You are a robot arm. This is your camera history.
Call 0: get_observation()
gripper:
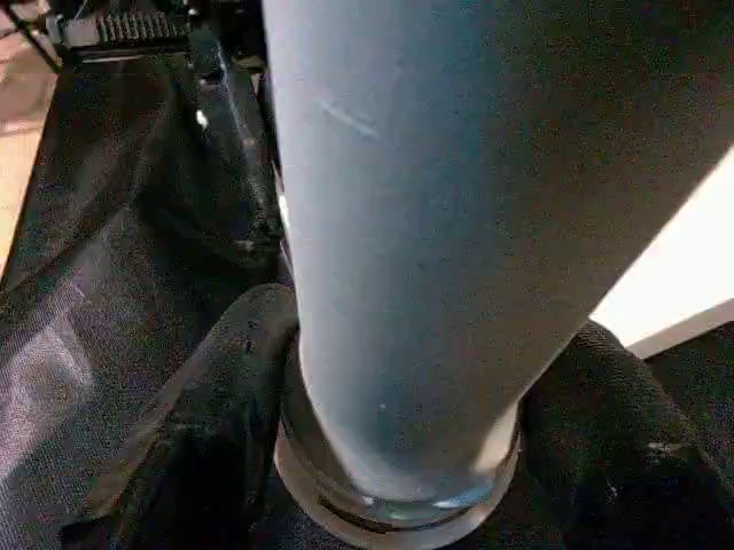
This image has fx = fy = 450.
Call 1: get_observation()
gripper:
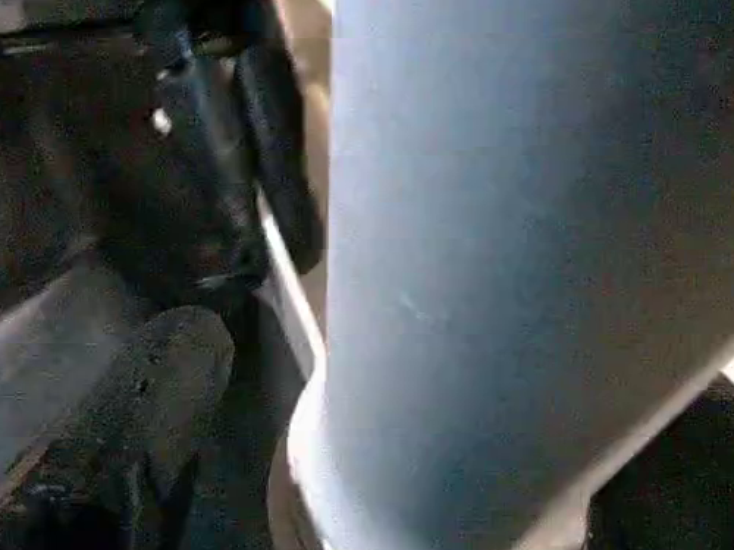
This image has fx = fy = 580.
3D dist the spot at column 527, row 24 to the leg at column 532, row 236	0.6 inches.
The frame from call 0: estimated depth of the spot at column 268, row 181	7.3 inches.
